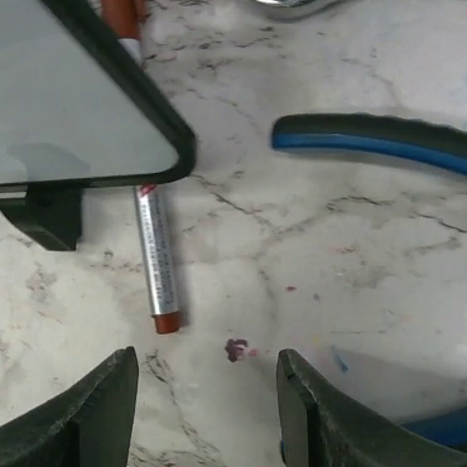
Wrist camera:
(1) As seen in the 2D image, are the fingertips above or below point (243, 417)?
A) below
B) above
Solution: B)
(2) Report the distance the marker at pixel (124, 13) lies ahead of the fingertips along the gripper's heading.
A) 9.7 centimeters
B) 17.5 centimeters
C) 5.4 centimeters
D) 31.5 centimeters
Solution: A)
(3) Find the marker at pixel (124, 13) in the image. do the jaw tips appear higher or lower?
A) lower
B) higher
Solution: A)
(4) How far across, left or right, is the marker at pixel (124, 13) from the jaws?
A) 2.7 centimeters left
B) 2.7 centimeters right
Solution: A)
